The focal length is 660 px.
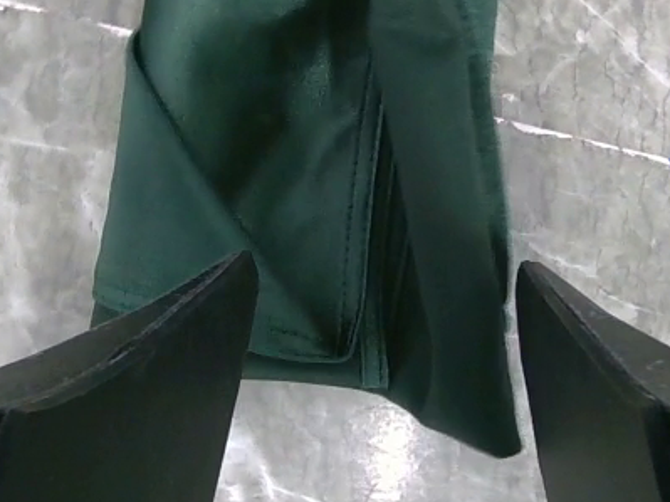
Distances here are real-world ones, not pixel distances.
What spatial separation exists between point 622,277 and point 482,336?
0.084m

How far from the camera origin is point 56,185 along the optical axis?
0.191 metres

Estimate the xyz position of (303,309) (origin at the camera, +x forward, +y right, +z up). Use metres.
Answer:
(0.195, -0.009, -0.017)

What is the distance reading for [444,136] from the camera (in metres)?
0.157

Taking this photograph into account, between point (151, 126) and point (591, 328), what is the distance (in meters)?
0.129

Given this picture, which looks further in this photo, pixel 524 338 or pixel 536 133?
pixel 536 133

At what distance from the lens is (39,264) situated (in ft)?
0.635

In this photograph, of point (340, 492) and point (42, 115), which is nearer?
point (42, 115)

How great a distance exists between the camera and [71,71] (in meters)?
0.187

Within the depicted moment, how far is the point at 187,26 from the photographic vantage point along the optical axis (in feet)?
0.578

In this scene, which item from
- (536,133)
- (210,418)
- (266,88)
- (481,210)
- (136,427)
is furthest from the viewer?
(536,133)

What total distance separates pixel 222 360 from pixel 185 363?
0.83 inches

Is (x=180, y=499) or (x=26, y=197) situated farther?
(x=26, y=197)

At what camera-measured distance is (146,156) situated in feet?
0.599

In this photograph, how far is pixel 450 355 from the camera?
16.6 centimetres

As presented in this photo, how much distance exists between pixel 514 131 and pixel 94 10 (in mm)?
128

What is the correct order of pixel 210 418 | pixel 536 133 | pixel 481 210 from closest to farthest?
pixel 210 418, pixel 481 210, pixel 536 133

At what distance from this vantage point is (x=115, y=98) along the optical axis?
0.189m

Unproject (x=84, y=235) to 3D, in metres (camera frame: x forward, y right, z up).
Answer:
(0.194, -0.070, 0.005)

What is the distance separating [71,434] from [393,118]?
0.110 meters

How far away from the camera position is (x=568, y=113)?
0.205 meters

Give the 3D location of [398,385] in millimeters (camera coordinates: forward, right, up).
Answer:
(202, 20, -40)

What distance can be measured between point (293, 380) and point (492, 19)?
12.6 cm
